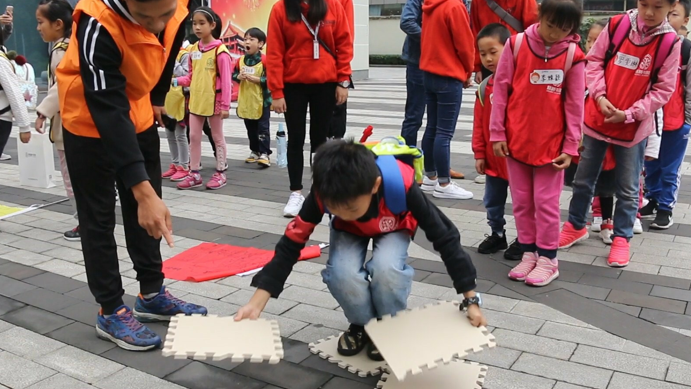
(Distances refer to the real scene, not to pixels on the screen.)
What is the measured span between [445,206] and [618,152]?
1658 millimetres

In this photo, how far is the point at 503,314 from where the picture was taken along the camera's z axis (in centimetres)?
343

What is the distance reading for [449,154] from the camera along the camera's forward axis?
19.3ft

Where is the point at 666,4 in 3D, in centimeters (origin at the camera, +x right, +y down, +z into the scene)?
(180, -107, 392)

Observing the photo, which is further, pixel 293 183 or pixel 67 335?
pixel 293 183

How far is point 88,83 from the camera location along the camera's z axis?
105 inches

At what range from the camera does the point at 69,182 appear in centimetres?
496

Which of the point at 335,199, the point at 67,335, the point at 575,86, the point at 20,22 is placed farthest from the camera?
the point at 20,22

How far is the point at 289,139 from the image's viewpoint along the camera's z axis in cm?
530

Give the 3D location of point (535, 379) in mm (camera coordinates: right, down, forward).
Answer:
(747, 727, 2746)

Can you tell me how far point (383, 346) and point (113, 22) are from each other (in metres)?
1.59

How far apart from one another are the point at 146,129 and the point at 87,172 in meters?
0.34

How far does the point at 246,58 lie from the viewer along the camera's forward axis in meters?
7.65

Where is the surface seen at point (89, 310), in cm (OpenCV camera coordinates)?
(-128, 58, 346)

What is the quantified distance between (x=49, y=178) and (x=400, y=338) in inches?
197

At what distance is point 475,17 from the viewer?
5.66m

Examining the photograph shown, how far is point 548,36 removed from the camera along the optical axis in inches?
145

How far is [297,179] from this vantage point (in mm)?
5400

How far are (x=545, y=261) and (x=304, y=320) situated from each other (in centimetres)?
147

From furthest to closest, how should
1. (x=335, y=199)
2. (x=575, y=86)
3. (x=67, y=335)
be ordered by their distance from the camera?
(x=575, y=86)
(x=67, y=335)
(x=335, y=199)

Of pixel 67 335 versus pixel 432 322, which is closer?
pixel 432 322

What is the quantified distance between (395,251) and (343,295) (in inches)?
10.7

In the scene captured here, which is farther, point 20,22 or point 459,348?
point 20,22
